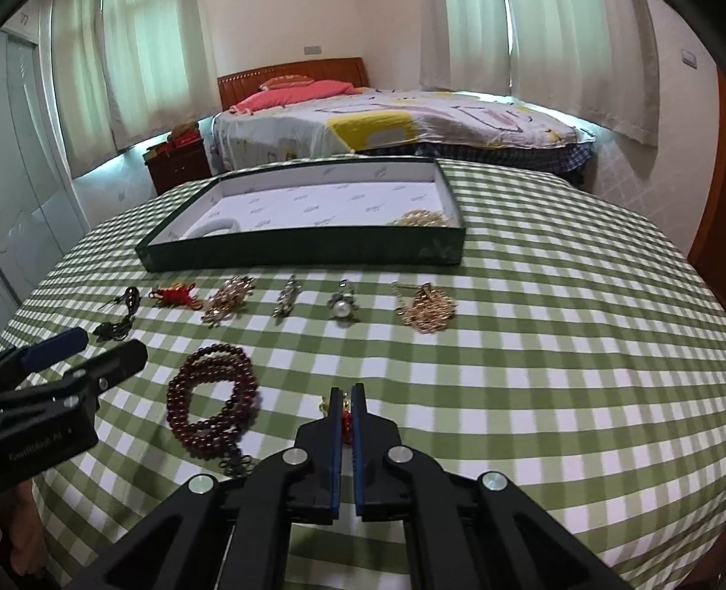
Measured from the camera, pixel column 450, row 450 is 0.127 m away.
Between pixel column 384, row 385 and pixel column 593, row 274, the lens is nearest to pixel column 384, row 385.
Pixel column 205, row 449 has a depth from the camera of 0.127 m.
When pixel column 170, row 308 and pixel column 191, row 133 are compared by distance to the camera, the closer is pixel column 170, row 308.
The vector from pixel column 205, row 449 to pixel column 593, row 274 has a length of 0.337 m.
